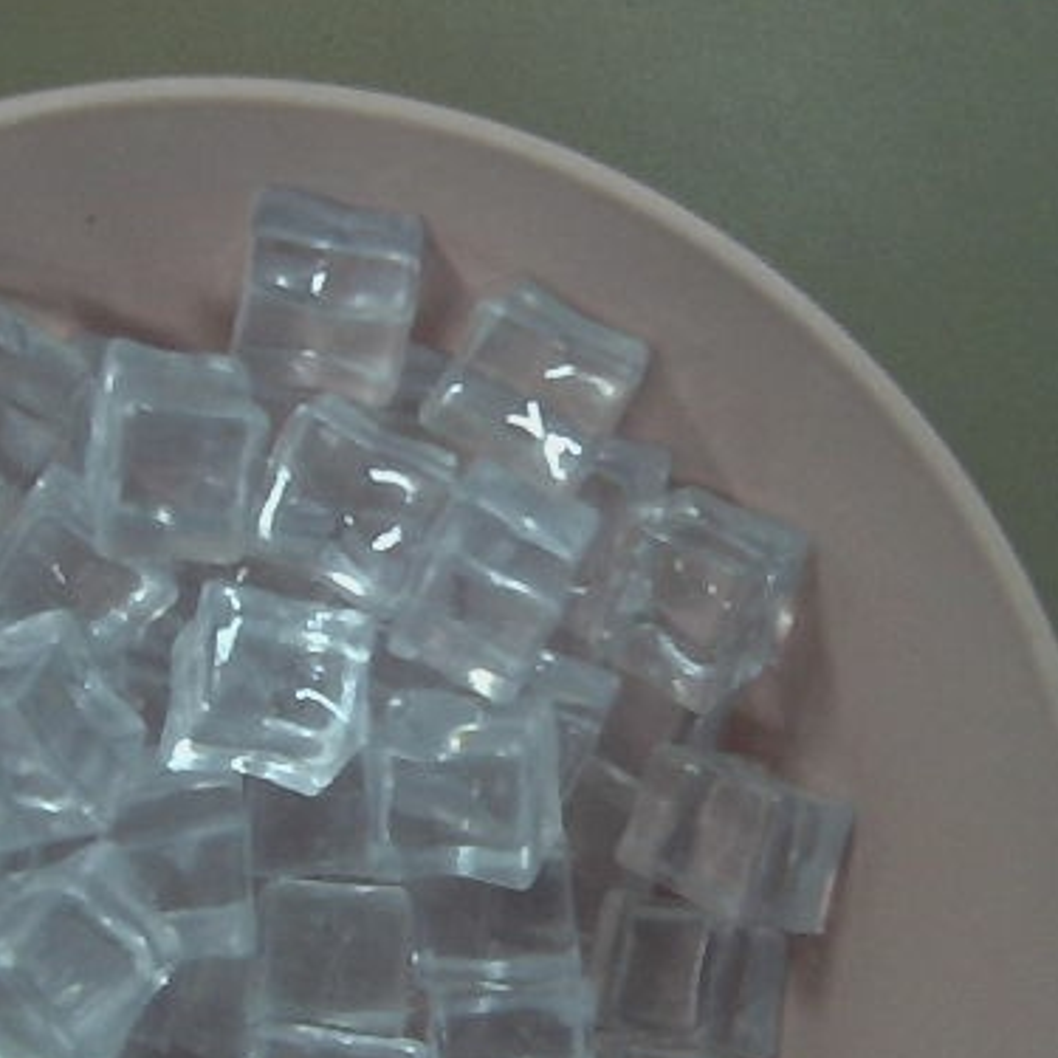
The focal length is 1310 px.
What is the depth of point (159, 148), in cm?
17.1
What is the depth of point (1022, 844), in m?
0.16
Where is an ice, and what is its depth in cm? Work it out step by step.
Location: (328, 300)
Endpoints: (312, 391), (344, 205)
Size in the image = sqrt((344 - 312)^2 + (391 - 205)^2) = 189 px
Real size: about 2.6 cm
Depth = focal length * real size / size in the image = 1310 * 2.6 / 189 = 18.0 cm
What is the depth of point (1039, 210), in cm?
28.8
